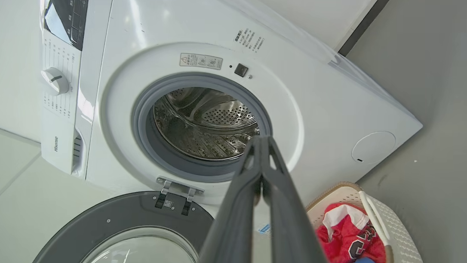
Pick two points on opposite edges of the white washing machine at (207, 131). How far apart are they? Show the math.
True size ≈ 93.2 cm
Opposite edges: (42, 131), (416, 131)
Apparent size = 416 − 42 = 374 px
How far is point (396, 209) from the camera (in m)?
0.525
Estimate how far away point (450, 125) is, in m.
0.486
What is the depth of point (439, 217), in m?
0.437
